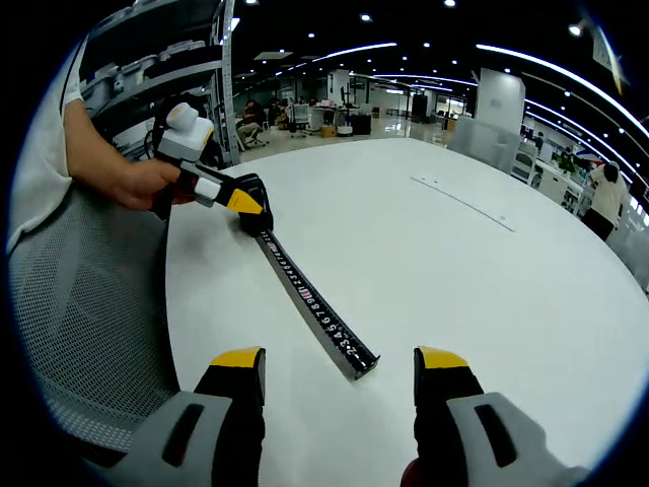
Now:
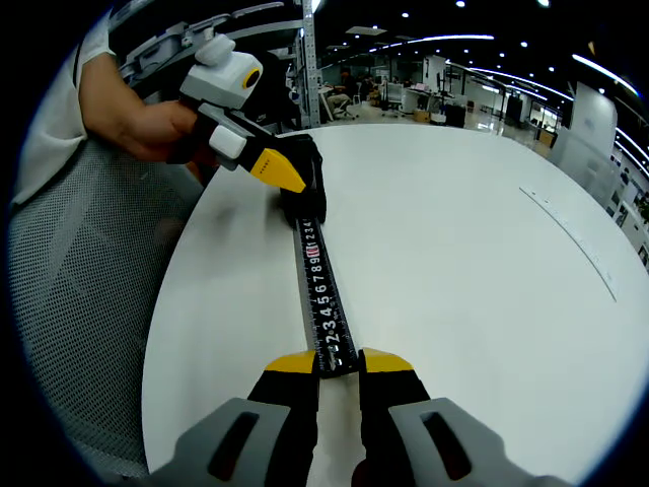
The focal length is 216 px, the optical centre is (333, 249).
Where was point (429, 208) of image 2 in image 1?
[339, 207]
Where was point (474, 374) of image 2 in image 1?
[391, 285]
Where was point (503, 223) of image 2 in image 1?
[396, 204]
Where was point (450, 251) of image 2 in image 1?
[358, 228]
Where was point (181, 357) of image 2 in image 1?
[202, 333]
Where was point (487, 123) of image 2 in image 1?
[393, 125]
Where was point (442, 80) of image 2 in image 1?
[346, 93]
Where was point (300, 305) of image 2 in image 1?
[274, 276]
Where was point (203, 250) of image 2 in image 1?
[190, 265]
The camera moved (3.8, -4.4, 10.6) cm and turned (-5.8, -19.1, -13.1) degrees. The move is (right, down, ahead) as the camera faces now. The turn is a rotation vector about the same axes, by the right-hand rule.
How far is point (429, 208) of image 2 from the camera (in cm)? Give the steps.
Match in image 1: (339, 207)
Lens distortion: too large to triangulate
Estimated depth ≈ 24.1 cm
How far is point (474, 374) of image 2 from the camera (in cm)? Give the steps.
Match in image 1: (391, 285)
Lens distortion: too large to triangulate
Estimated depth ≈ 10.7 cm
